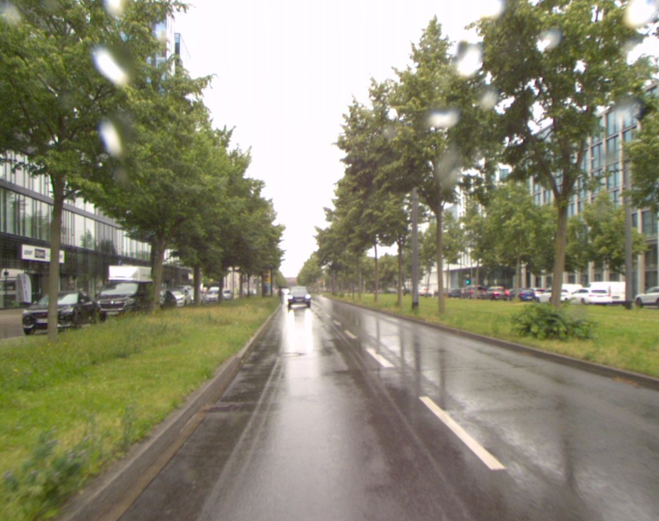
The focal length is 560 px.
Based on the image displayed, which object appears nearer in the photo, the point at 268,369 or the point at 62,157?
the point at 268,369

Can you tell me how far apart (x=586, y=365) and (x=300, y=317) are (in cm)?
3495

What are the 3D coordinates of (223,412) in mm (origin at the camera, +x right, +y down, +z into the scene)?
(-1475, 2089, 7626)

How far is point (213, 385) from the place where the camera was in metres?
8.97

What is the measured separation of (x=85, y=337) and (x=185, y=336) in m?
2.75

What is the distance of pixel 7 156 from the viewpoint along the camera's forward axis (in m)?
13.2

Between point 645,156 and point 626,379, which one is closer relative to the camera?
point 626,379

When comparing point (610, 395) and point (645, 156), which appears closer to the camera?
point (610, 395)

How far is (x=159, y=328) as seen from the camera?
57.2 feet

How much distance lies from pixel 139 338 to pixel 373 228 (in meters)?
20.7

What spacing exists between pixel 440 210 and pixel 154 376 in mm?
16570

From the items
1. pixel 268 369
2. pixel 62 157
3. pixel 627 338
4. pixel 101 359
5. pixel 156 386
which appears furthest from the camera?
pixel 627 338

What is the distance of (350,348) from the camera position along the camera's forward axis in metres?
17.2

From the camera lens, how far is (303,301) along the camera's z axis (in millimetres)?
45500

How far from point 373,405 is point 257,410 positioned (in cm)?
203

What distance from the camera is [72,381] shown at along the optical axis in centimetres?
849

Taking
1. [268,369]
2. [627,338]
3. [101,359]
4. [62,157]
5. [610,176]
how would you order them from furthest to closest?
[610,176] → [627,338] → [62,157] → [268,369] → [101,359]

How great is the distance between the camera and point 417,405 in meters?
8.56

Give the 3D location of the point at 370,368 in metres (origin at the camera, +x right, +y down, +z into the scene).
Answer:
(0.91, 2.47, 12.68)

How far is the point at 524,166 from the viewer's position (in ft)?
48.8

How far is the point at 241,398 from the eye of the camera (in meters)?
8.46

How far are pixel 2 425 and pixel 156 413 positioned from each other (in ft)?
5.47

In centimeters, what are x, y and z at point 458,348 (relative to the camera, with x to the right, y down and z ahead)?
(373, 258, 1637)
